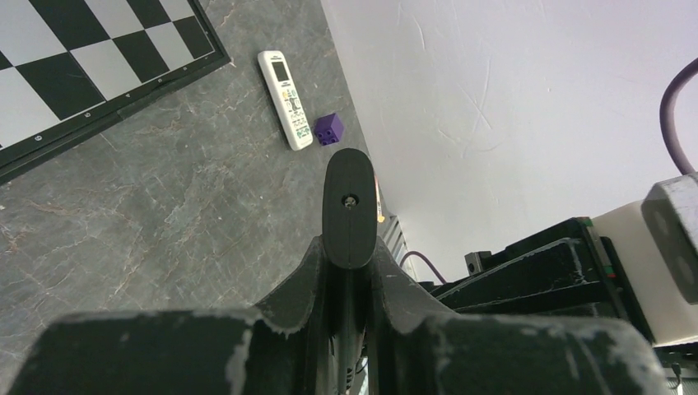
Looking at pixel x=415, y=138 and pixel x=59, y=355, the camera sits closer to pixel x=59, y=355.
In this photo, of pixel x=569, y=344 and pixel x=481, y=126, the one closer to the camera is pixel x=569, y=344.
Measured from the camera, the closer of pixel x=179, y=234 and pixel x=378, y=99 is pixel x=179, y=234.
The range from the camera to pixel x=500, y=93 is 688 mm.
